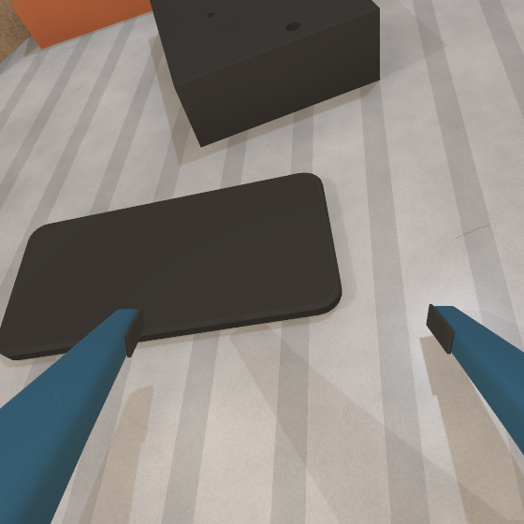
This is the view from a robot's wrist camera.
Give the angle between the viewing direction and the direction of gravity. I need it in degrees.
Approximately 36°
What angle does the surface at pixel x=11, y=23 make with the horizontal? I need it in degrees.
Approximately 90°
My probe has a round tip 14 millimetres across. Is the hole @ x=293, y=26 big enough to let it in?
No
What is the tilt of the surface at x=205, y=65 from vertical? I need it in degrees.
Approximately 90°
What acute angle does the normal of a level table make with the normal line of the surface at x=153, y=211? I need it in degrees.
Approximately 0°
